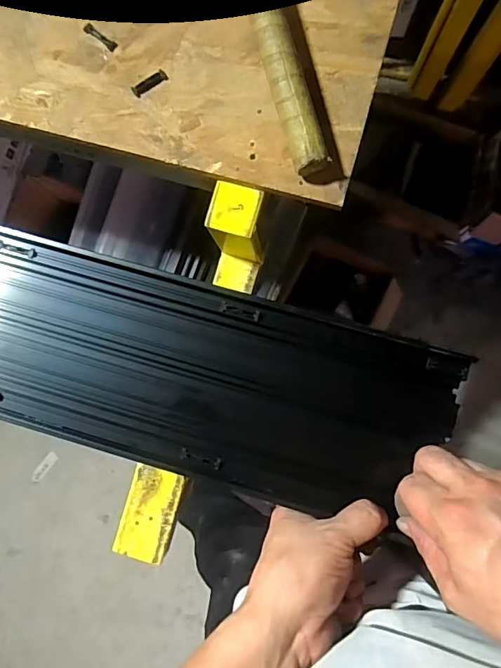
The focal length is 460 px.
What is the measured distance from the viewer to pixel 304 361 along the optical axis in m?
0.379

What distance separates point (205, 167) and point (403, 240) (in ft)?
3.470

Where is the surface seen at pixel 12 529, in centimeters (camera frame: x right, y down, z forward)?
(-67.1, 55.1, 130.1)

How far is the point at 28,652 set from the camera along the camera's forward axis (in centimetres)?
130.1

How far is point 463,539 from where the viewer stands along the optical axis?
269mm

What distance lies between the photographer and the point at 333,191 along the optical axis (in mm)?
389

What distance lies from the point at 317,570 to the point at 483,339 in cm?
117.2

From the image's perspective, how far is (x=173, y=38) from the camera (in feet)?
1.343

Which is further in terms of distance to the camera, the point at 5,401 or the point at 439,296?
the point at 439,296

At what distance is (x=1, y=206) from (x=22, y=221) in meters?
0.055

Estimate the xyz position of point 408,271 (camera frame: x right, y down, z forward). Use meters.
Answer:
(0.457, -0.181, 1.333)

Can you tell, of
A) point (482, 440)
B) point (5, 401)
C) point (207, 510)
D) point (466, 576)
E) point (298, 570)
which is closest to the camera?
point (466, 576)

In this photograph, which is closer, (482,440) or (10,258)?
(10,258)

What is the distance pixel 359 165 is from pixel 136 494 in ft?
3.507

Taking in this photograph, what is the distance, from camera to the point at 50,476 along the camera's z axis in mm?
1309

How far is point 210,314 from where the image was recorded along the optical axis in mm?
378

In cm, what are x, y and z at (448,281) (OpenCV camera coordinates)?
(56.3, -15.1, 131.5)

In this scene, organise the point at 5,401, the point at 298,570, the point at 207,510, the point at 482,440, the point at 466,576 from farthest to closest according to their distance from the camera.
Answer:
the point at 482,440 > the point at 207,510 > the point at 5,401 > the point at 298,570 > the point at 466,576

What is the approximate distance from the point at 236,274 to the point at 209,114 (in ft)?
0.526

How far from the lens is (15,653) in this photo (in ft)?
4.281

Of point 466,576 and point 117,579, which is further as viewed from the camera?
point 117,579

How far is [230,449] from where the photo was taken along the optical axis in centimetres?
37.0

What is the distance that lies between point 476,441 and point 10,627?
140.3 centimetres
